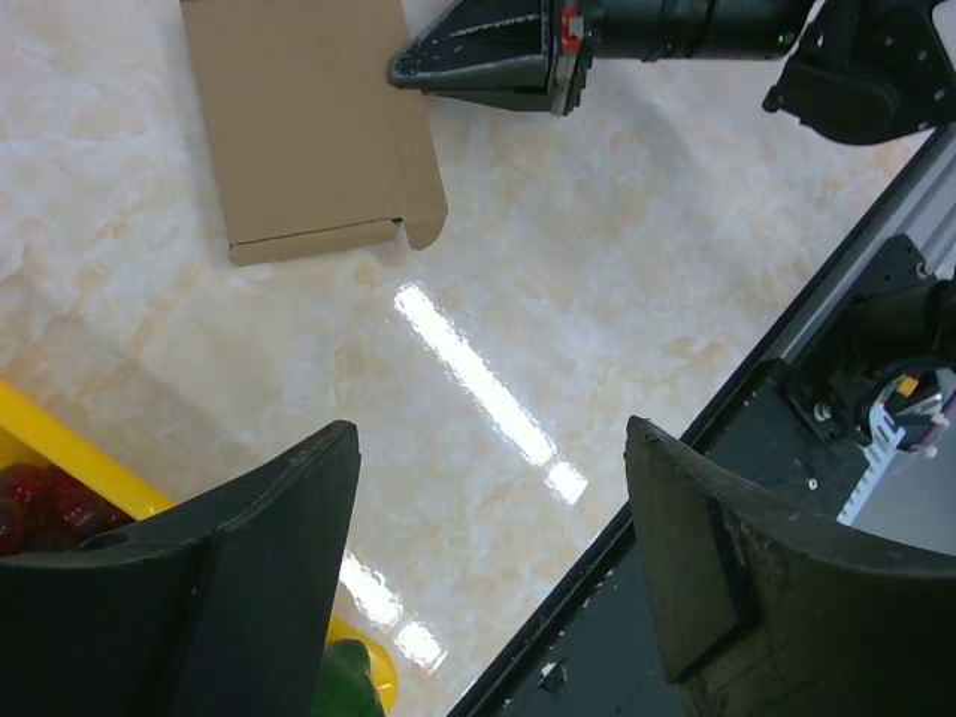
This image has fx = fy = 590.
### If a curtain were drawn across the photo starting from the left edge, would the box near x=323, y=150 be hidden before the centre is?
A. yes B. no
A. yes

### Which border of the frame, left or right, lies furthest from the box near x=323, y=150?
A. left B. right
B. right

